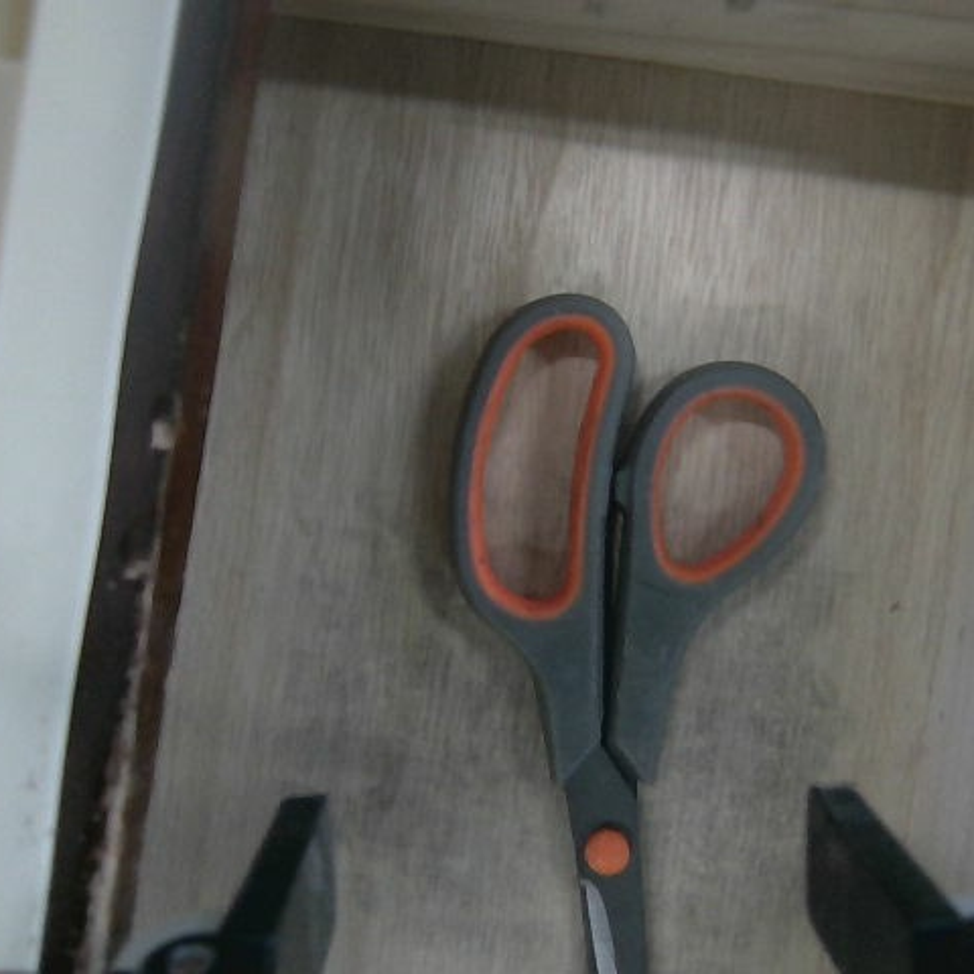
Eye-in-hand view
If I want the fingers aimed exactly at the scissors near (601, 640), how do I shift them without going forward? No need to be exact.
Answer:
11 mm to the right and 21 mm up, roughly.
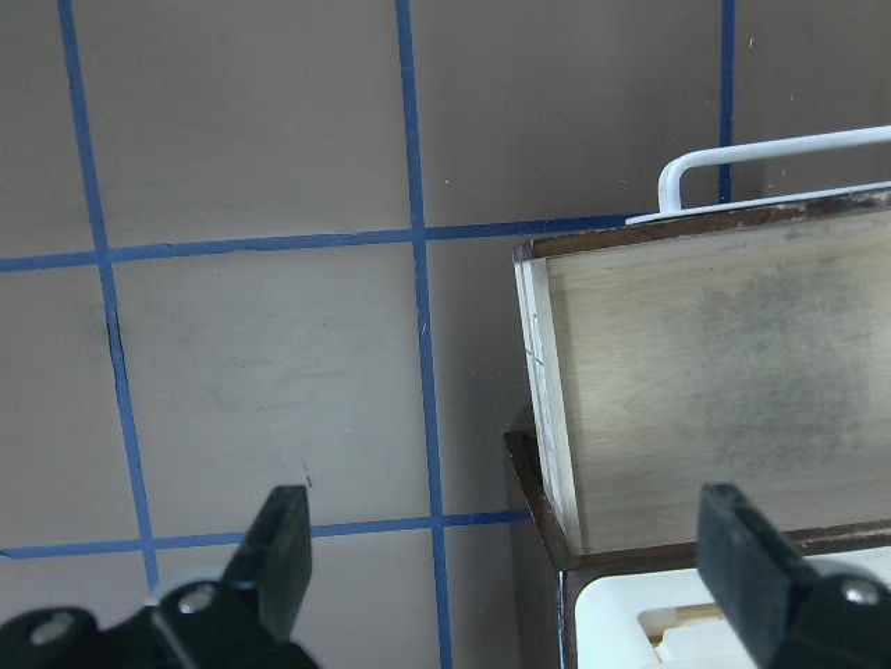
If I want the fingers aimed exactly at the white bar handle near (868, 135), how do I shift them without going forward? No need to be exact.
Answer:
207 mm to the right and 103 mm up, roughly.
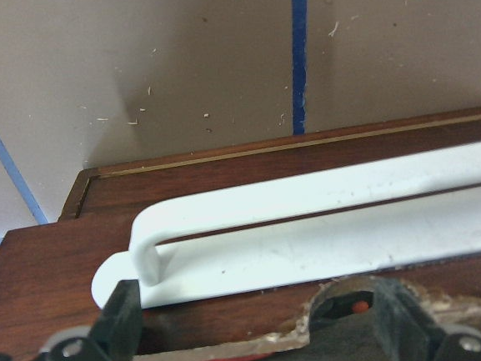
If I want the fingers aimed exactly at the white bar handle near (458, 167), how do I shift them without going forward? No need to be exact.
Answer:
88 mm to the right and 45 mm up, roughly.
